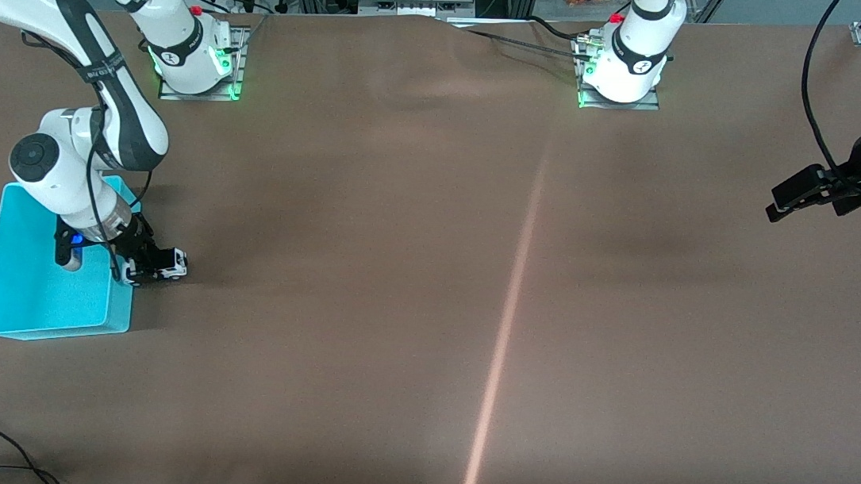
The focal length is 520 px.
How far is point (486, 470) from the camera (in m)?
0.982
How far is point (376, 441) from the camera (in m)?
0.998
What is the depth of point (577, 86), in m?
1.255
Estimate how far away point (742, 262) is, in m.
1.117
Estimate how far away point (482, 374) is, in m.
1.038
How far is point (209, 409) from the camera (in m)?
1.015
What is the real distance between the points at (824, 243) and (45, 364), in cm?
166.5
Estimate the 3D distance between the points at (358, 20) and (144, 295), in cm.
84.3
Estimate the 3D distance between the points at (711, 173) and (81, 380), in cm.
142.6
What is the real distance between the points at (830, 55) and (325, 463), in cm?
155.0
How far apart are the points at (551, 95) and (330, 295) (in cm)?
71.6
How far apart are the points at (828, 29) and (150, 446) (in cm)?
187.2
